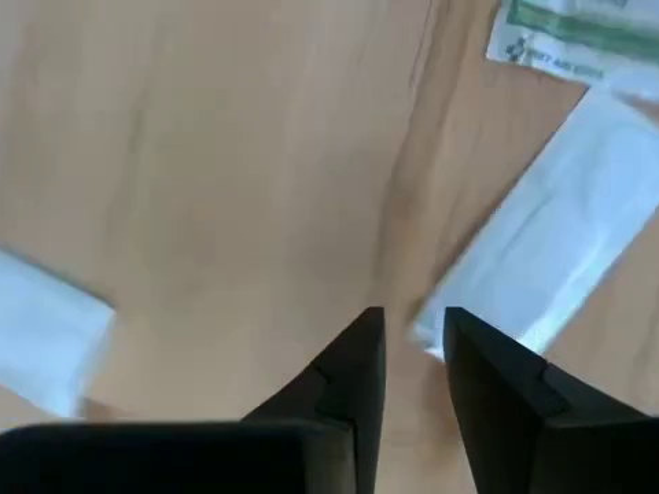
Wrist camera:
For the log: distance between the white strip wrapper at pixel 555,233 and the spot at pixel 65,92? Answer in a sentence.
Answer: The actual distance between the white strip wrapper at pixel 555,233 and the spot at pixel 65,92 is close to 15.3 cm.
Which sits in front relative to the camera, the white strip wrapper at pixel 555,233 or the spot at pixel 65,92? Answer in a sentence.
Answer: In the comparison between the white strip wrapper at pixel 555,233 and the spot at pixel 65,92, the closer to the camera is the white strip wrapper at pixel 555,233.
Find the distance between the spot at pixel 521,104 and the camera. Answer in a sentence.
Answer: In camera coordinates, the spot at pixel 521,104 has a depth of 11.9 cm.
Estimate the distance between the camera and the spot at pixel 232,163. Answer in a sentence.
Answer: The spot at pixel 232,163 is at a depth of 13.6 cm.
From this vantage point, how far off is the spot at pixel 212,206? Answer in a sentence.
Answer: From the lens, the spot at pixel 212,206 is about 13.8 cm away.
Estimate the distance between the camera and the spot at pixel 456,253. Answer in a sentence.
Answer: The picture puts the spot at pixel 456,253 at a depth of 12.5 cm.
